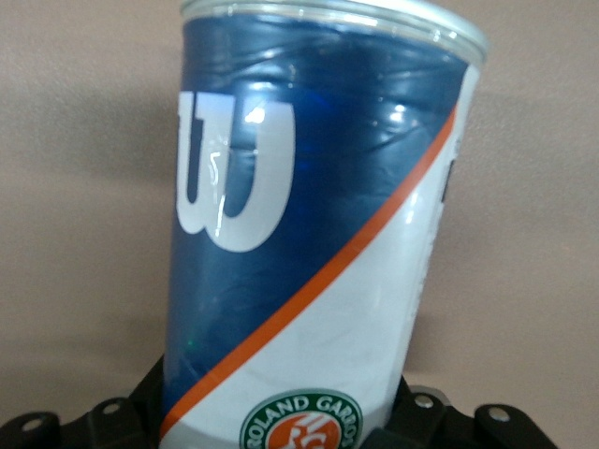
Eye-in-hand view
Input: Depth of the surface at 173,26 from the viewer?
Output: Roughly 13.2 cm.
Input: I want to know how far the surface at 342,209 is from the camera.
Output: Maybe 7.8 cm.
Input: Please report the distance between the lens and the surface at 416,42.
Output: I'd say 7.3 cm.
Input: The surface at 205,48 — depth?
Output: About 7.5 cm.
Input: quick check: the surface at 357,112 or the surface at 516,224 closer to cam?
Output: I'd say the surface at 357,112.
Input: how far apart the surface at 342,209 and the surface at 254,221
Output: I get 1.9 cm.
